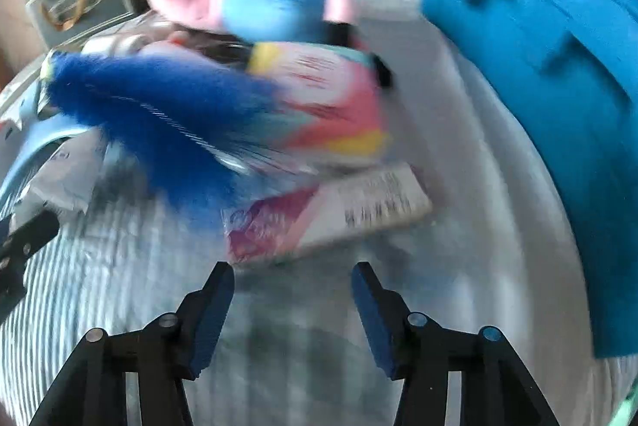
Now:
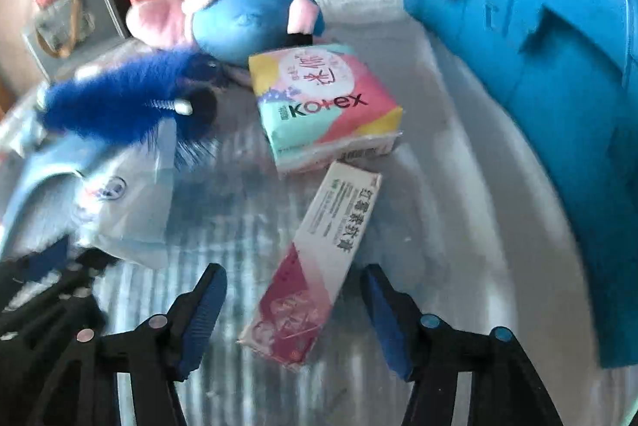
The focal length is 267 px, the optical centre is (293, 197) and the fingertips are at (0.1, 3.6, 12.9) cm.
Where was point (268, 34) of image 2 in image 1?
[305, 20]
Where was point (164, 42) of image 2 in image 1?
[188, 18]
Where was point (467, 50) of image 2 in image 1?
[483, 58]
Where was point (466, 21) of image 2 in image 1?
[486, 32]
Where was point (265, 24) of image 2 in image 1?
[304, 9]
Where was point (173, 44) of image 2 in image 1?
[196, 20]
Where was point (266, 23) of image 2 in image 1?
[305, 9]
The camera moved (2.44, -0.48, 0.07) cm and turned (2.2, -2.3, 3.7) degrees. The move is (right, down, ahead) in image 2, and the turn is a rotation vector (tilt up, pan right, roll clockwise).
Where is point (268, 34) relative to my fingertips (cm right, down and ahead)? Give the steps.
In image 1: (305, 20)
Lens distortion: too large to triangulate
Depth by eye ≈ 15.8 cm
Right of the camera ≈ -1.7 cm
Down from the camera ≈ -11.1 cm
Offset = (right, down, depth) - fingertips = (-1.7, -11.1, 15.8) - (0.1, 3.6, 12.9) = (-1.8, -14.7, 2.9) cm
Between the fingers? no
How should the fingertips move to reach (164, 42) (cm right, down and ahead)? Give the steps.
In image 1: (188, 18)
Lens distortion: too large to triangulate
Depth by eye ≈ 18.8 cm
Right of the camera ≈ -11.5 cm
Down from the camera ≈ -13.8 cm
Offset = (right, down, depth) - fingertips = (-11.5, -13.8, 18.8) - (0.1, 3.6, 12.9) = (-11.6, -17.4, 5.9) cm
Between the fingers? no
